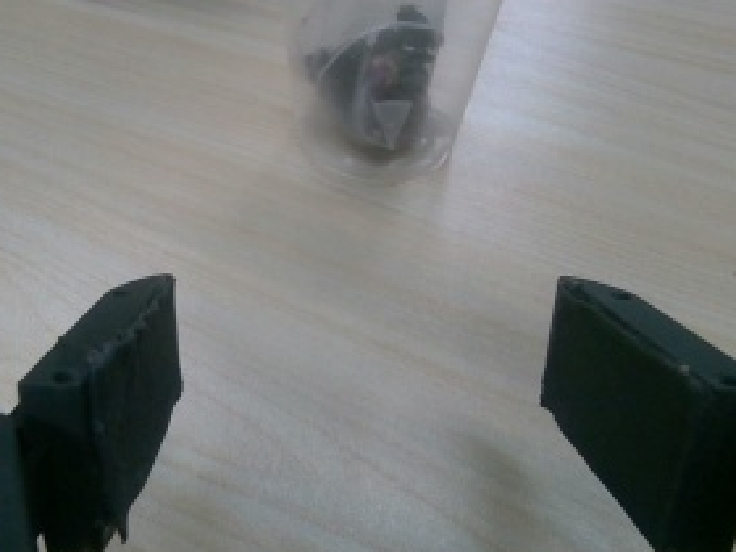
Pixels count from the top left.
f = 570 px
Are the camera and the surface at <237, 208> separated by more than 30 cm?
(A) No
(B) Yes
(A)

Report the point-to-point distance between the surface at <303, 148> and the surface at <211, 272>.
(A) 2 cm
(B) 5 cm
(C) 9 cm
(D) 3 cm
(B)

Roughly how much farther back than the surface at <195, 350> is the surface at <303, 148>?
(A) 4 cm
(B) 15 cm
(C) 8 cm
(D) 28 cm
(A)

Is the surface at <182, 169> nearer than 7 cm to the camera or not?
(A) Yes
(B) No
(B)

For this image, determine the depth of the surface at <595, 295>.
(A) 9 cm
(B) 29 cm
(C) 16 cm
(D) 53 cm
(A)

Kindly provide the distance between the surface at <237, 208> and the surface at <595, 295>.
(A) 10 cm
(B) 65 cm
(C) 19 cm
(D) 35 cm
(A)

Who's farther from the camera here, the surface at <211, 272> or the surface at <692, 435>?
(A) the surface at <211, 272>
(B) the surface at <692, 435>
(A)

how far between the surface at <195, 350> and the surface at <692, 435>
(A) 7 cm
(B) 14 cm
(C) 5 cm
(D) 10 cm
(D)

